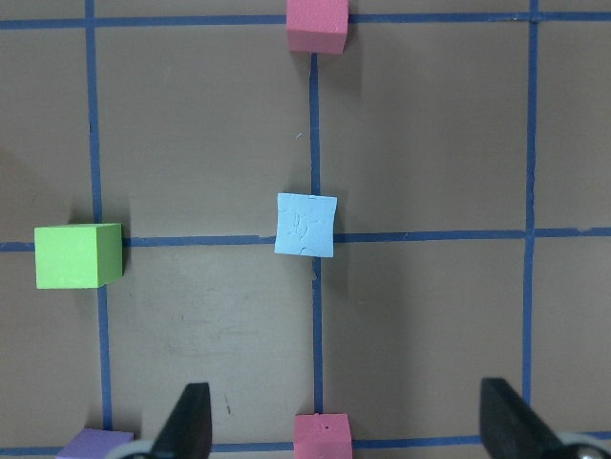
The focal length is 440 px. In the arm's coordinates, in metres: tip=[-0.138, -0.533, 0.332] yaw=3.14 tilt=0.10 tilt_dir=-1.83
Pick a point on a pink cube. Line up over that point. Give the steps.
Pink cube: at (317, 23)
Spot straight below the gripper: (314, 277)
Gap right in the image ≈ 0.007 m
Gap up in the image ≈ 0.257 m
Image right, in the arm's axes = (cos(yaw), sin(yaw)) = (cos(3.14), sin(3.14)) = (-1.000, 0.002)
Image up, in the arm's axes = (-sin(yaw), cos(yaw)) = (-0.002, -1.000)
Move = gap right * image right + gap up * image up = 0.007 * (-1.000, 0.002) + 0.257 * (-0.002, -1.000) = (-0.008, -0.257) m
Goal = tip + move = (-0.138, -0.533) + (-0.008, -0.257) = (-0.146, -0.790) m
Distance to move = sqrt((-0.008)^2 + (-0.257)^2) = 0.257 m
Lined up before the move (within 0.02 m)? 0.257 >= 0.02, so no
